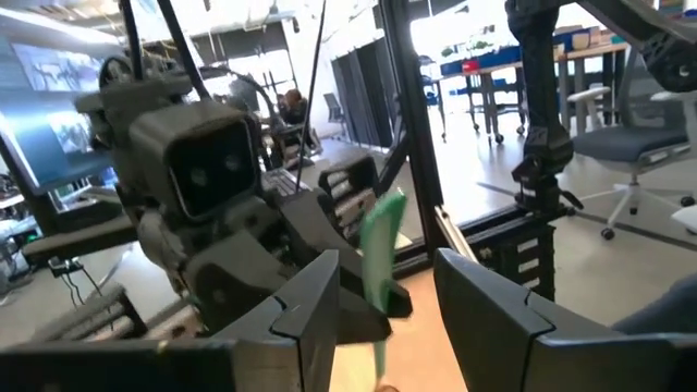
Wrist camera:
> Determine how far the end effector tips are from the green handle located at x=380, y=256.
Distance is 0.2 cm.
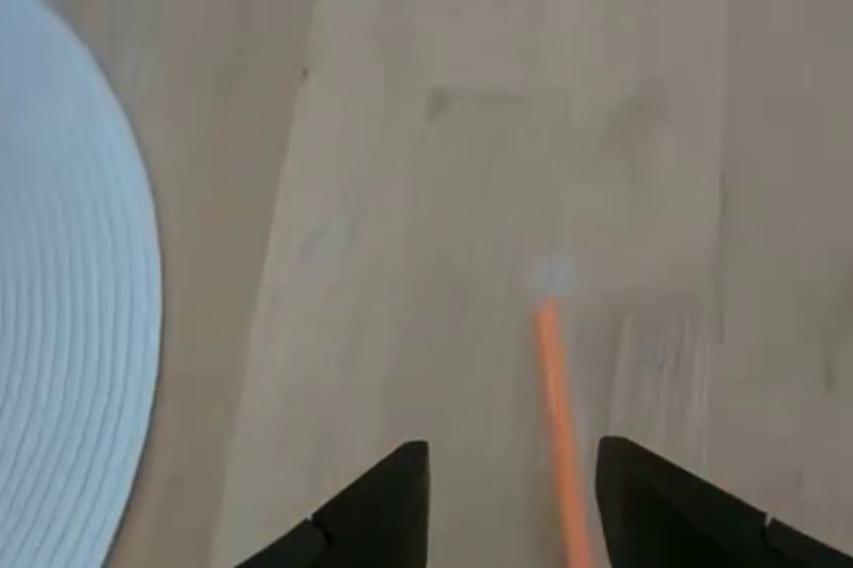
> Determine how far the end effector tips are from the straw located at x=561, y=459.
Distance is 7.0 cm.
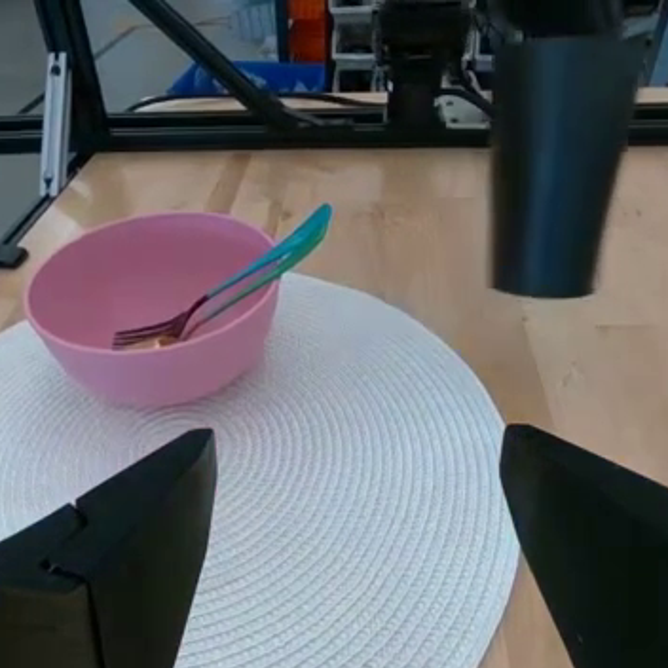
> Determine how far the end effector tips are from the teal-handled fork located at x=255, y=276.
Distance is 26.1 cm.
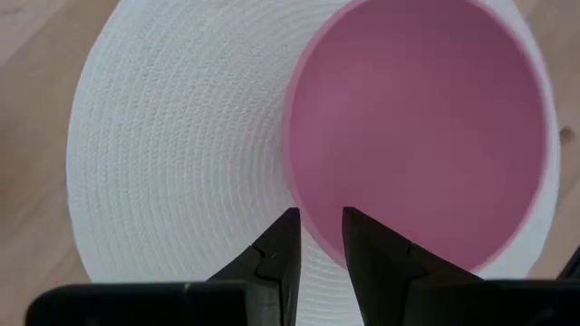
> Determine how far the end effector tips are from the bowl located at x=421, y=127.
Distance is 10.9 cm.
